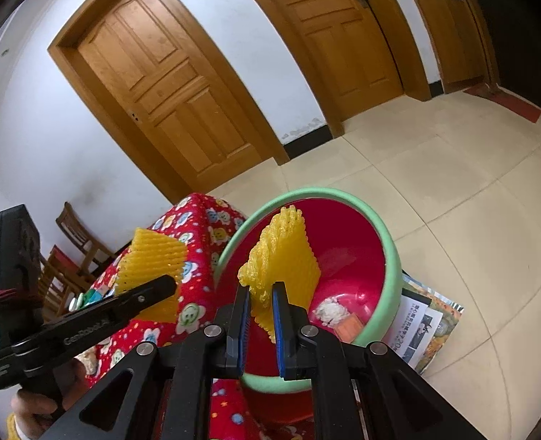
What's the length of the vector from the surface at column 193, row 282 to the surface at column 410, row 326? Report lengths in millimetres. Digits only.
368

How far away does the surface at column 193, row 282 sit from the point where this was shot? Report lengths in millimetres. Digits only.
241

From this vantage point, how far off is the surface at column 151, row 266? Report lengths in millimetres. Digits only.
165

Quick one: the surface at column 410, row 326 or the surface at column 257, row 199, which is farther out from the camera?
surface at column 257, row 199

